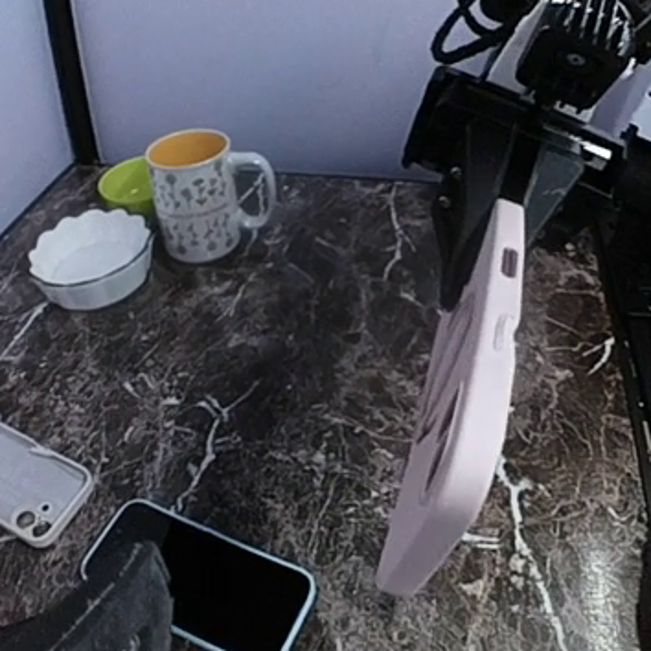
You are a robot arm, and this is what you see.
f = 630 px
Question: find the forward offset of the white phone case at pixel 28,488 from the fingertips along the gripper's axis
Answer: 22.9 cm

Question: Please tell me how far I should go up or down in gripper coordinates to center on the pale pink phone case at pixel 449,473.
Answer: 2.5 cm down

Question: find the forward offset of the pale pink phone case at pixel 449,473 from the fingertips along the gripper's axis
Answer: 5.1 cm

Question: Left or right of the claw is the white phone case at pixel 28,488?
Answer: left

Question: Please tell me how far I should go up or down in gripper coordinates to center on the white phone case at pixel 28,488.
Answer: 24.4 cm down

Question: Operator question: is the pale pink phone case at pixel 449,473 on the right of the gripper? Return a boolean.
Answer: true

